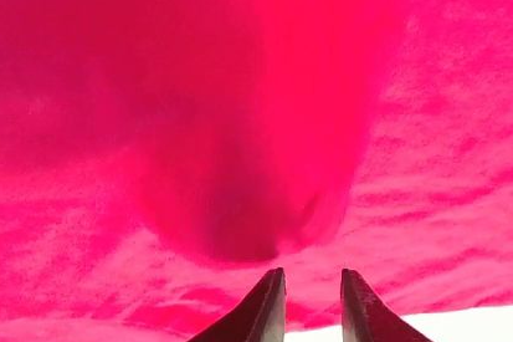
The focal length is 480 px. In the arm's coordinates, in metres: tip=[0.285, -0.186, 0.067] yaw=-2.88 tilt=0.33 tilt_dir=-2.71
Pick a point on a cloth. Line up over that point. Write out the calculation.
Cloth: pixel (163, 101)
Spot straight below the gripper: (267, 174)
Offset right in the picture ≈ -0.030 m
Offset up in the picture ≈ 0.038 m
Picture right, in the arm's axes = (cos(yaw), sin(yaw)) = (cos(-2.88), sin(-2.88)) = (-0.966, -0.259)
Picture up, in the arm's axes = (-sin(yaw), cos(yaw)) = (0.259, -0.966)
Move = offset right * picture right + offset up * picture up = -0.030 * (-0.966, -0.259) + 0.038 * (0.259, -0.966) = (0.039, -0.029) m
New position = tip + move = (0.285, -0.186) + (0.039, -0.029) = (0.324, -0.215) m
Distance to move = sqrt(0.039^2 + (-0.029)^2) = 0.049 m
Lined up already (within 0.02 m)? 0.049 >= 0.02, so no
